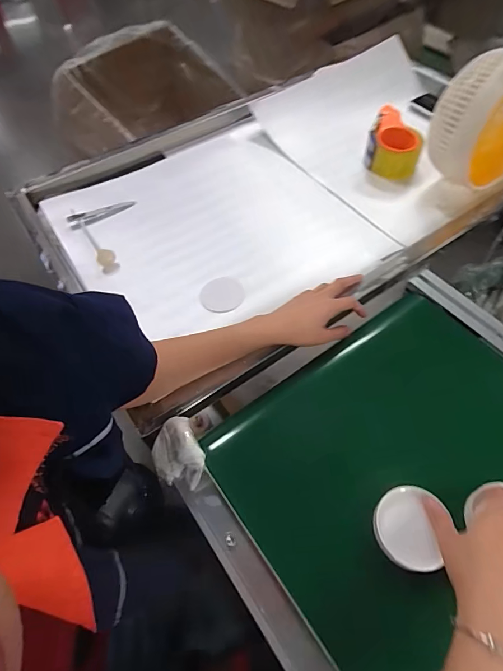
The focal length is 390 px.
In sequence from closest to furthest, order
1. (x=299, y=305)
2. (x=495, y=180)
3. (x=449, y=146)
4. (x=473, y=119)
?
(x=299, y=305) → (x=473, y=119) → (x=449, y=146) → (x=495, y=180)

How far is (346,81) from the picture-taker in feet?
3.092

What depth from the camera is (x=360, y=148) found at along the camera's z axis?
0.833 meters

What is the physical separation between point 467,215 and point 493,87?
0.189m

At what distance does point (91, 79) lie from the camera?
1.262 metres

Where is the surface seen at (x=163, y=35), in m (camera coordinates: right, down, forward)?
(-0.328, -1.126, 1.468)

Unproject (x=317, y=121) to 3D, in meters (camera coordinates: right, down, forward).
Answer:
(0.162, -0.523, 0.959)

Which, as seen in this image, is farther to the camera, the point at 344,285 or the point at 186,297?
the point at 186,297

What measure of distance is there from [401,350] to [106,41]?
1402 millimetres

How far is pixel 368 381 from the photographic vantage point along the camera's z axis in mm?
684

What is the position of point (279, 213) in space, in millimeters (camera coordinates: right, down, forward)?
(54, -238, 765)

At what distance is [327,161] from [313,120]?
0.572ft

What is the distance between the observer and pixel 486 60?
623mm

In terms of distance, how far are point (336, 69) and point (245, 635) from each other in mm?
1175

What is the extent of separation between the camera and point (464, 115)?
2.035 feet

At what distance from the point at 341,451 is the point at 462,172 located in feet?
1.734

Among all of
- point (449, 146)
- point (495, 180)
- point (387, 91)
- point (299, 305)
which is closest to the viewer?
point (299, 305)

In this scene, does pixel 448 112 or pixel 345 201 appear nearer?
pixel 448 112

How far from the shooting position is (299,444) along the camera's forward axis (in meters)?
0.708

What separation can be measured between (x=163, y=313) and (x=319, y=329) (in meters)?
0.253

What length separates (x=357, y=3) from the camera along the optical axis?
1.263m

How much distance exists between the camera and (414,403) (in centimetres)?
66.4
